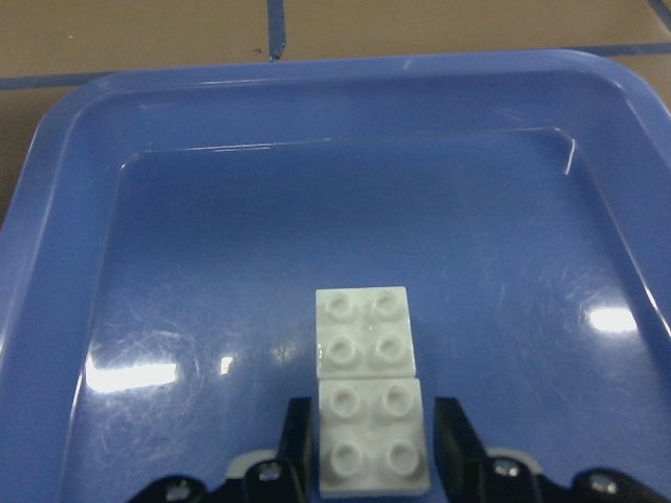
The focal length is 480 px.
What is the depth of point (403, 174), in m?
0.227
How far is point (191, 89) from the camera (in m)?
0.214
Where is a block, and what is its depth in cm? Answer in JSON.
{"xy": [364, 335], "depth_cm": 16.2}
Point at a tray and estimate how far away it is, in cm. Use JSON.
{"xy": [190, 201], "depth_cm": 21.7}
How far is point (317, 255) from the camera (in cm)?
20.2
